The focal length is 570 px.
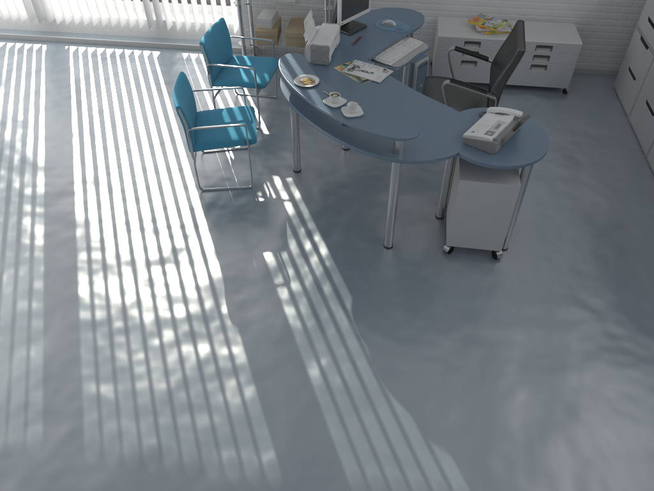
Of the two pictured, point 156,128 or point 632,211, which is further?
point 156,128

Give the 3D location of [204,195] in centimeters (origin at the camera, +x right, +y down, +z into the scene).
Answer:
(-90, -37, 417)

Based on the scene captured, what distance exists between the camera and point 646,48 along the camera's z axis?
15.4ft

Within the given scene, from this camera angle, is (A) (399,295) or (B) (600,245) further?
(B) (600,245)

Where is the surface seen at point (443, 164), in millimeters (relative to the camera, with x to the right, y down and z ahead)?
(912, -632, 4433)

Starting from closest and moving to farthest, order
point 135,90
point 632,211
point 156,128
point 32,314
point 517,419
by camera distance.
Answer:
point 517,419, point 32,314, point 632,211, point 156,128, point 135,90

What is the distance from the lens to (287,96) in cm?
369

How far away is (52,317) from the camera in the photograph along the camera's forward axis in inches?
132

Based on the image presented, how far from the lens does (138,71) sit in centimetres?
553

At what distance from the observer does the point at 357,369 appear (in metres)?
3.09

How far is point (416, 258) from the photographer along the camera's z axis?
370 centimetres

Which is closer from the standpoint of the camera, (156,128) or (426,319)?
(426,319)

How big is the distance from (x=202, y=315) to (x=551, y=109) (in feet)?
11.8

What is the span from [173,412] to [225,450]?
0.36 meters

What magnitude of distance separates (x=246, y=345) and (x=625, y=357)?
2115 millimetres

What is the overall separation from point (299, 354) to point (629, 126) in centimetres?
358

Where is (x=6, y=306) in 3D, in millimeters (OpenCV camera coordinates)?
(-1935, 368, 3416)

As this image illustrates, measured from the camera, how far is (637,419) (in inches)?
113

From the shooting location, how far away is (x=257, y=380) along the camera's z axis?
3.04 metres

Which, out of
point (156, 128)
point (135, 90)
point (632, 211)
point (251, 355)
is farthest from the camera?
point (135, 90)

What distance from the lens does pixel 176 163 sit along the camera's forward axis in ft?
14.6

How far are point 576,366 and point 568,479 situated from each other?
0.67 meters

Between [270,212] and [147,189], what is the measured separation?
97cm
